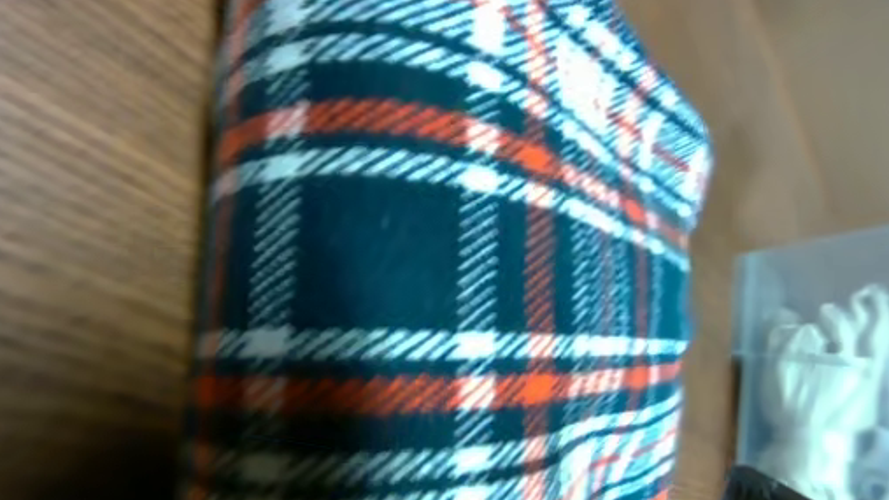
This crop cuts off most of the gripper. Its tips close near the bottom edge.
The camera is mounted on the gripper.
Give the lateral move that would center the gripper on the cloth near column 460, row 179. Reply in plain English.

That's 0.002 metres right.

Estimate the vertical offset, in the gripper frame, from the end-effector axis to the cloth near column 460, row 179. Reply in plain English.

That's 0.051 metres up, gripper frame.

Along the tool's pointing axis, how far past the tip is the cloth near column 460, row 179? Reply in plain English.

Roughly 0.010 metres.

